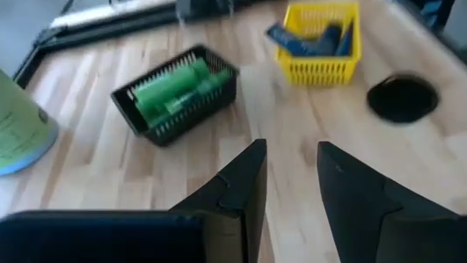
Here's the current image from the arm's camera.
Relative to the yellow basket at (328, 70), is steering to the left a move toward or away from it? away from
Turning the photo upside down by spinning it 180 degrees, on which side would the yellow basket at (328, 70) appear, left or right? left
